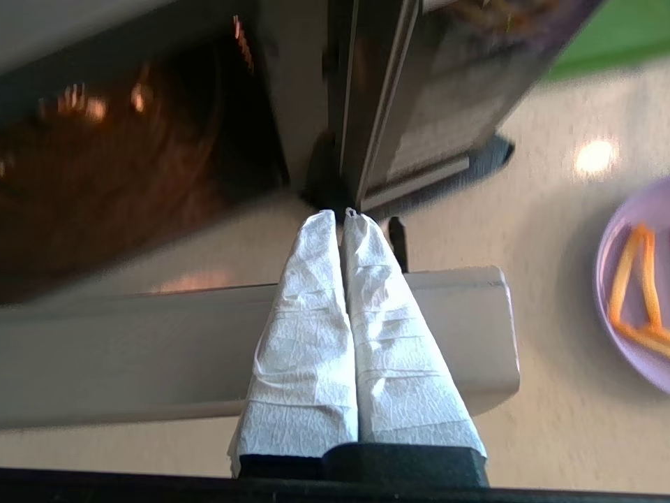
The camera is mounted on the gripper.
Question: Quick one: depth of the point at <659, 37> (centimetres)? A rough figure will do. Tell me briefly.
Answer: Close to 43 cm.

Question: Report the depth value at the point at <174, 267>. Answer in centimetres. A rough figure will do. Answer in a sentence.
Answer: That's 42 cm.

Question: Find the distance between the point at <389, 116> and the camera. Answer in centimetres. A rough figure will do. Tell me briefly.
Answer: 22 cm or so.

